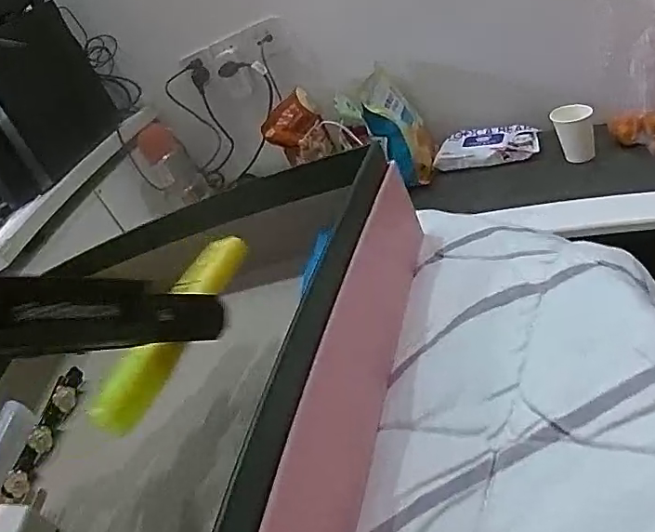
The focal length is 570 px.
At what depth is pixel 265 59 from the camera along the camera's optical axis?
113.8 centimetres

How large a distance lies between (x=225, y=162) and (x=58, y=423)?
104.6 centimetres

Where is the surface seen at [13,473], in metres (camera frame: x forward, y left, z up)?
(0.285, 0.190, -0.105)

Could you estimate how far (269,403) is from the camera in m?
0.163

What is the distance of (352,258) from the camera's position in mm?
218

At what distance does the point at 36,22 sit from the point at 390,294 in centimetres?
118.3

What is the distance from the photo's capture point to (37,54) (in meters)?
1.044

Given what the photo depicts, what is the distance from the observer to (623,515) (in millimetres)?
134

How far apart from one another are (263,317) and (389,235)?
0.086 metres

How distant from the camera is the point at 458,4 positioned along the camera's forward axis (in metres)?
0.949

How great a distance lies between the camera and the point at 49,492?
27.6cm

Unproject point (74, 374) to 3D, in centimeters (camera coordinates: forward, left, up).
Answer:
(33.8, 16.3, -5.9)

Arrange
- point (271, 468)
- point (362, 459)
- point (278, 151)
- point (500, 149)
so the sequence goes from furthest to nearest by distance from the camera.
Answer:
point (278, 151) > point (500, 149) > point (362, 459) > point (271, 468)

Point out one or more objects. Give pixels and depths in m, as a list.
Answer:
- white striped quilt [535,437]: 0.170 m
- yellow highlighter [154,363]: 0.218 m

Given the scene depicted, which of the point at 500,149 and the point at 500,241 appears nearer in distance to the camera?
the point at 500,241

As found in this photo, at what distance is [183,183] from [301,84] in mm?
311

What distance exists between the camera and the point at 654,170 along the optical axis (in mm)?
804

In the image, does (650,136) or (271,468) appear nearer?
(271,468)
